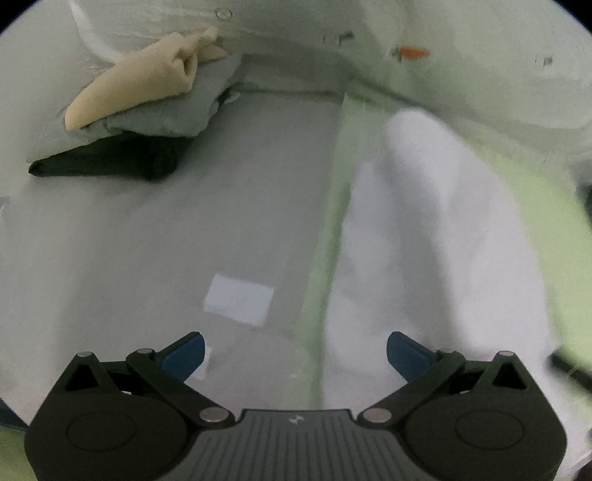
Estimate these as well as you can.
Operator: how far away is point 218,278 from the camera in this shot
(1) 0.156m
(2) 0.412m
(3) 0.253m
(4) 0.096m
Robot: 3
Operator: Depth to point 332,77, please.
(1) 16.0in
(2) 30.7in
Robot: 1
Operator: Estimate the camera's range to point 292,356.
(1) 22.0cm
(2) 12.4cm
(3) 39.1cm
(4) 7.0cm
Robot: 1
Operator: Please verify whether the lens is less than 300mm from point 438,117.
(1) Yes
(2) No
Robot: 2
